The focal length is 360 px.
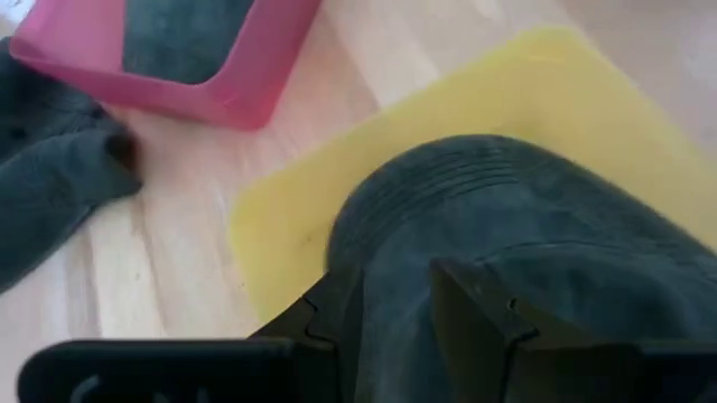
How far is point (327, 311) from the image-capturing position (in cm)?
6.8

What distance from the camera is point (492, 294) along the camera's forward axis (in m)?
0.08

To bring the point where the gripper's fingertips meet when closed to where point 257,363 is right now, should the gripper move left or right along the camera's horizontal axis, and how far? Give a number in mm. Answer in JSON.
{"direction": "left", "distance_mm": 21}

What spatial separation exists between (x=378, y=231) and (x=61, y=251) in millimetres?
262

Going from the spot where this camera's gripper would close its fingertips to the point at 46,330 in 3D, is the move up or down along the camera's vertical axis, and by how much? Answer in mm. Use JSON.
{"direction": "down", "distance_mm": 69}

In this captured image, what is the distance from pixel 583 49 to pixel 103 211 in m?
0.36

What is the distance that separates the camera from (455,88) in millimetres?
240

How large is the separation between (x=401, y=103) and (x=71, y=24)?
262mm

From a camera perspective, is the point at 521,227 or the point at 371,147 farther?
the point at 371,147

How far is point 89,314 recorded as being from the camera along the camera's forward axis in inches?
9.83

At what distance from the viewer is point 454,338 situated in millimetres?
84

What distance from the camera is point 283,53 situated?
0.26m

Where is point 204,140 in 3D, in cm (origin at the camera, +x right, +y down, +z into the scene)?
(-12.0, -4.9, 27.6)

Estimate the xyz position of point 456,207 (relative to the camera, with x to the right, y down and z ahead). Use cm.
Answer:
(3.8, 0.1, 14.8)

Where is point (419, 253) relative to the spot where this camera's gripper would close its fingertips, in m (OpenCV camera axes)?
(0.012, 0.001, 0.037)

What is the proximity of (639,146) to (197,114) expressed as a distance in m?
0.28

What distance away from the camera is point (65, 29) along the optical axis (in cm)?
27.5

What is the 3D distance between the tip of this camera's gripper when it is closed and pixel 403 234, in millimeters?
43

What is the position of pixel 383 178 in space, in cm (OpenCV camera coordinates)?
(1.0, -1.2, 16.4)

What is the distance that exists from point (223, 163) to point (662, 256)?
25.3 cm

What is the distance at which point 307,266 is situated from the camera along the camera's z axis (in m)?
0.23

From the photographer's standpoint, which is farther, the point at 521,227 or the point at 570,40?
the point at 570,40

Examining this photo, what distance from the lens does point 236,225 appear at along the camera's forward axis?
0.25 m

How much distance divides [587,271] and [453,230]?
0.05 meters

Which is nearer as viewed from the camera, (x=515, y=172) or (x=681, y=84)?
(x=515, y=172)

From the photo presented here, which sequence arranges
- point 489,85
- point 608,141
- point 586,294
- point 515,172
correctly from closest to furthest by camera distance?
point 586,294 < point 515,172 < point 608,141 < point 489,85

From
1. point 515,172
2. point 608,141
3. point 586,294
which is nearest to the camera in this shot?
point 586,294
